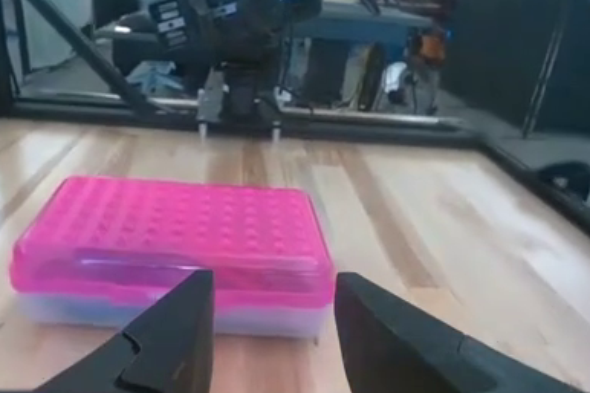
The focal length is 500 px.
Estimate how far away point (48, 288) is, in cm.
31.3
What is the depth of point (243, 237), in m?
0.334
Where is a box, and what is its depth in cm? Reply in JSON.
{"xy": [175, 239], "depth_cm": 32.6}
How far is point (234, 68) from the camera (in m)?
0.704
